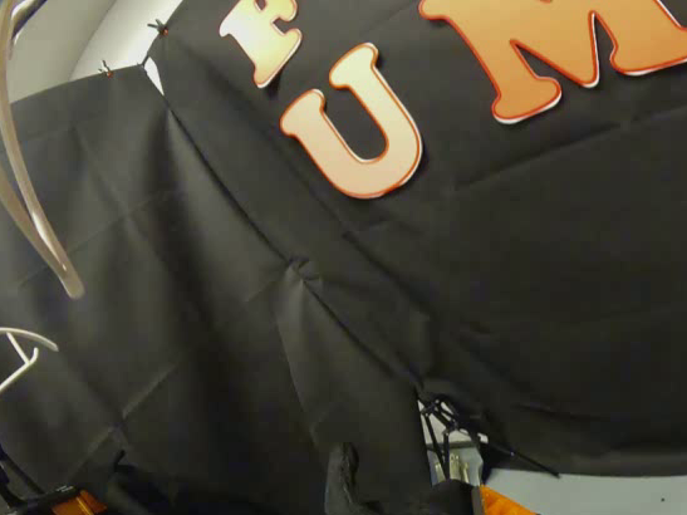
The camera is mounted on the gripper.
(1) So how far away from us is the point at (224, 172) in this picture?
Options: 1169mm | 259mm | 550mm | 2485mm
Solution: 1169mm
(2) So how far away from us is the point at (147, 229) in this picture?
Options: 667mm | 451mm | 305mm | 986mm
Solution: 986mm
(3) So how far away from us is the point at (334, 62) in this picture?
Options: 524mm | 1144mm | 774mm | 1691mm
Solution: 774mm
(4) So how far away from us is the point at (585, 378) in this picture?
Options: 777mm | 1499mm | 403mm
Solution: 777mm
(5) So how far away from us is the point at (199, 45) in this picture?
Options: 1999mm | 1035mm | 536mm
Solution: 1035mm
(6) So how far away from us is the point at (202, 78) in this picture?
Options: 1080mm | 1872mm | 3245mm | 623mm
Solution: 1080mm
